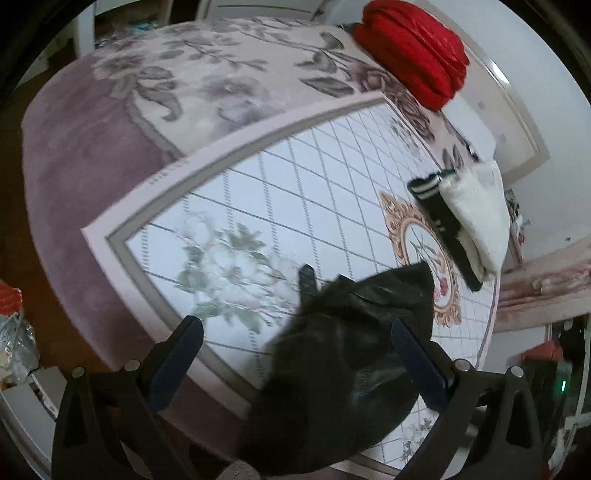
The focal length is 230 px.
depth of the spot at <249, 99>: 0.39 metres
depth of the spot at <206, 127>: 0.34 metres
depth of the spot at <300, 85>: 0.47 metres
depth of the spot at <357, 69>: 0.62 metres
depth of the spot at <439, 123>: 0.83 metres
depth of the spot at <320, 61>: 0.54 metres
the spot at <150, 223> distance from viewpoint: 0.25 metres
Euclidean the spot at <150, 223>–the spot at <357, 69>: 0.86 metres
